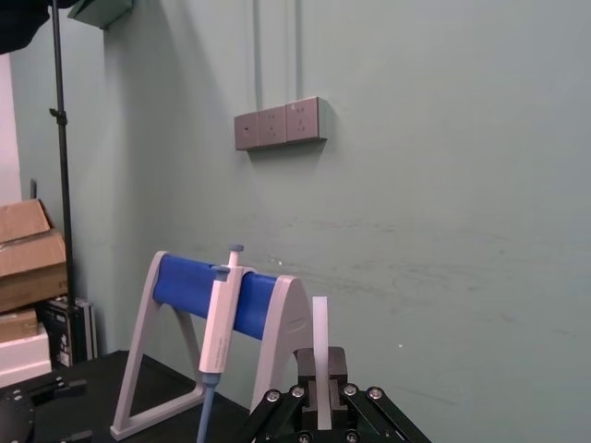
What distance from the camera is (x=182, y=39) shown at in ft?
3.63

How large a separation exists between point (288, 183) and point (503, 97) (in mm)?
473

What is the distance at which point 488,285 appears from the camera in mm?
616

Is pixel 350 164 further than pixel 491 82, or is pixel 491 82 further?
pixel 350 164

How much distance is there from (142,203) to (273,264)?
66.1 centimetres

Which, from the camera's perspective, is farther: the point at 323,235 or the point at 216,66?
the point at 216,66

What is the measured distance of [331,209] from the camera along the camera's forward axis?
806mm

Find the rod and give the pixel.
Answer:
[320, 333]

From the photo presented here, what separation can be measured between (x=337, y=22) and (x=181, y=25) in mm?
588

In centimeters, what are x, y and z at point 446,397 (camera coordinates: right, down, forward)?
(27.5, 31.7, 67.3)

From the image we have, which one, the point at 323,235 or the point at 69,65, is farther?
the point at 69,65

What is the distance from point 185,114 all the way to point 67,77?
0.96 meters

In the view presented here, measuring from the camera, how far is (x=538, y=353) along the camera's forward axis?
1.889 ft

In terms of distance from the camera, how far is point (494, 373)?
0.62 m

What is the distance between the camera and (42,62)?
1885mm

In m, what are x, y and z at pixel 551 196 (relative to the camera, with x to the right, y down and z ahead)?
(0.388, -0.048, 0.553)

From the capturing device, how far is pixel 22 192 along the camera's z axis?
2.25 m

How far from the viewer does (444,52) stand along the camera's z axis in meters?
0.64
